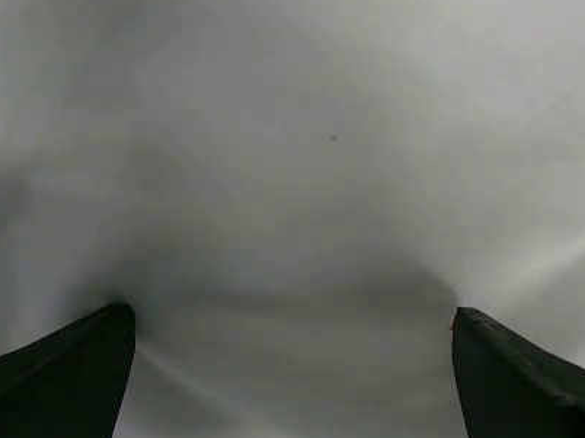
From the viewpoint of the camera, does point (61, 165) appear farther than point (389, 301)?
No

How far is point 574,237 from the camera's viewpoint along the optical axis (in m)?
0.15

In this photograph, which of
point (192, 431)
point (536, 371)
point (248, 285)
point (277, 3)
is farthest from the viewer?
point (192, 431)

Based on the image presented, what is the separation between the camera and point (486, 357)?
0.382 ft

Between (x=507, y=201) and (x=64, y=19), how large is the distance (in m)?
0.11

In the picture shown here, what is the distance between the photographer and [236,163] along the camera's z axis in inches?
5.31

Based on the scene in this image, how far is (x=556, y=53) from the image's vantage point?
0.424 ft

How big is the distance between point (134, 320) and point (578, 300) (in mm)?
127

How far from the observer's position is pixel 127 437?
0.17 meters

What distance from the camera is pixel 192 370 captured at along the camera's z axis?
163mm

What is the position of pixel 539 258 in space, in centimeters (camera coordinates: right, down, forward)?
(6.8, 1.1, 15.5)

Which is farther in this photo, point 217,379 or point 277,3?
point 217,379

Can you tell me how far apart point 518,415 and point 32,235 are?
114 millimetres

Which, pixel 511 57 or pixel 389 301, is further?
pixel 389 301

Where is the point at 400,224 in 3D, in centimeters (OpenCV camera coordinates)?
(2.8, 0.2, 14.6)

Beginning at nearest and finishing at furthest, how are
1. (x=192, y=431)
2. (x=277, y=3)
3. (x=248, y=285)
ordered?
(x=277, y=3) < (x=248, y=285) < (x=192, y=431)

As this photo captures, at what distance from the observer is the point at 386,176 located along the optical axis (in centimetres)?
14.0

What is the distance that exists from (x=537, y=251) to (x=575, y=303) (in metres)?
0.03

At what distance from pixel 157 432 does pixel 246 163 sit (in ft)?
0.30

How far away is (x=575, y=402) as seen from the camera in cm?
8.1

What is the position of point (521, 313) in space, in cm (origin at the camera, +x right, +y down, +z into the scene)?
(6.7, 2.8, 16.4)

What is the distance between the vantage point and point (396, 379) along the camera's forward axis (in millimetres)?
172

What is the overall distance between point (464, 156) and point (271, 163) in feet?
0.15
